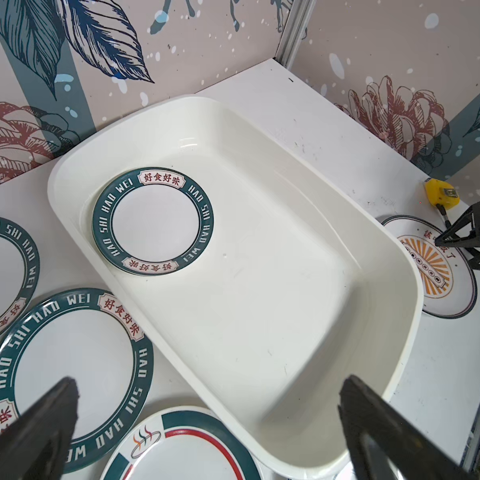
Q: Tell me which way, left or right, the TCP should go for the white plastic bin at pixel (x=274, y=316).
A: right
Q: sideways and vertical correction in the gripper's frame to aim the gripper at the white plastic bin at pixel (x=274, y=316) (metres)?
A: 0.097 m right, then 0.188 m down
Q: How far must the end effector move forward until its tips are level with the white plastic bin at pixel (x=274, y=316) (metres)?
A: 0.237 m
